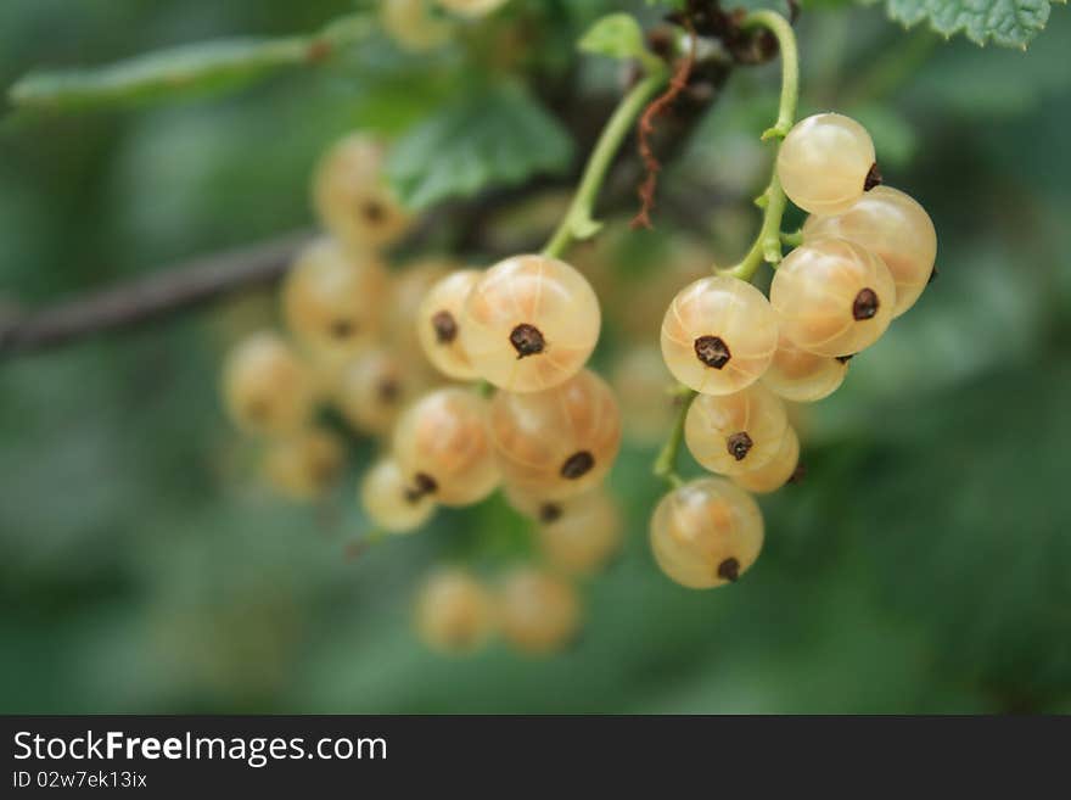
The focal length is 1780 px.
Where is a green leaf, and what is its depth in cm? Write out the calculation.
Location: (477, 146)
Endpoints: (390, 173), (558, 122)
Span in the image = sqrt((558 - 390)**2 + (173 - 122)**2) = 176 px
True span ~ 1.6 cm
Depth = focal length * true span / span in the image = 1780 * 1.6 / 176 = 16.2 cm
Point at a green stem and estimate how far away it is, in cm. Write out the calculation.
Location: (601, 163)
Endpoints: (555, 256), (660, 63)
Span in the image = sqrt((660 - 555)**2 + (256 - 63)**2) = 220 px
True span ~ 1.6 cm
Depth = focal length * true span / span in the image = 1780 * 1.6 / 220 = 12.9 cm
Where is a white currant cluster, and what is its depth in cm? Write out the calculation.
Location: (781, 343)
Endpoints: (672, 577), (869, 135)
Span in the image = sqrt((869 - 672)**2 + (577 - 135)**2) = 484 px
True span ~ 3.1 cm
Depth = focal length * true span / span in the image = 1780 * 3.1 / 484 = 11.4 cm
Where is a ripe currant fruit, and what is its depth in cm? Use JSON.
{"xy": [530, 323], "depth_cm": 11.9}
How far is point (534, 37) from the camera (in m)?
0.166
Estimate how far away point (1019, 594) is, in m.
0.185
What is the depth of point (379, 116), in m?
0.189
